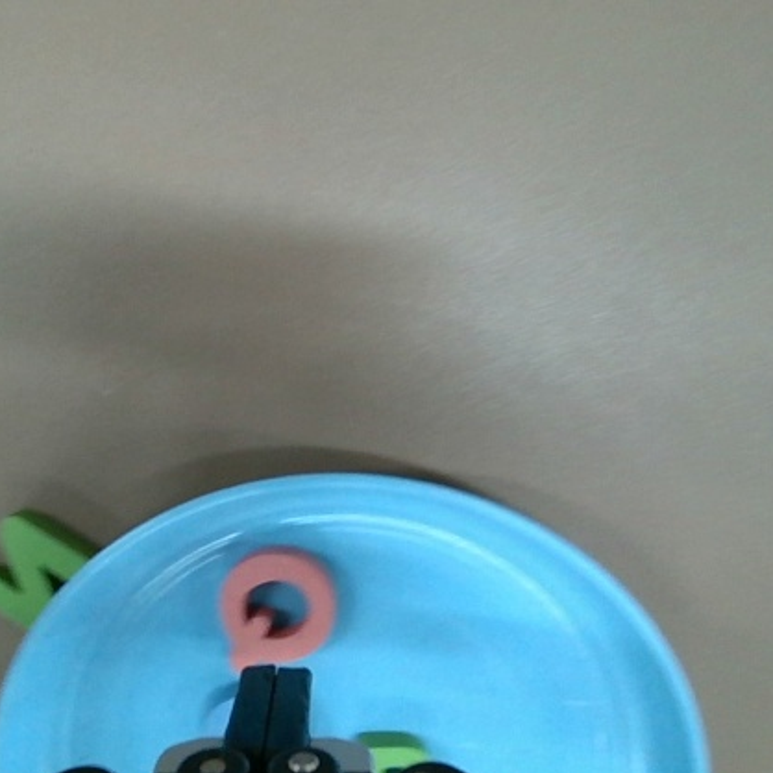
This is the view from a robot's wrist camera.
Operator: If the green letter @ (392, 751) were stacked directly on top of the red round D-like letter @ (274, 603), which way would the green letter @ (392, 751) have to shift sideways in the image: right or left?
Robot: left
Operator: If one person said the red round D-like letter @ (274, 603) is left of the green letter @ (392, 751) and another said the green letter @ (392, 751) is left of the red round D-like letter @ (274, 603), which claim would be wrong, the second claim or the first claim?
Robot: the second claim
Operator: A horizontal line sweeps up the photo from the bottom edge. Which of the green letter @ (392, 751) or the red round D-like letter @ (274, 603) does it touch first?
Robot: the green letter
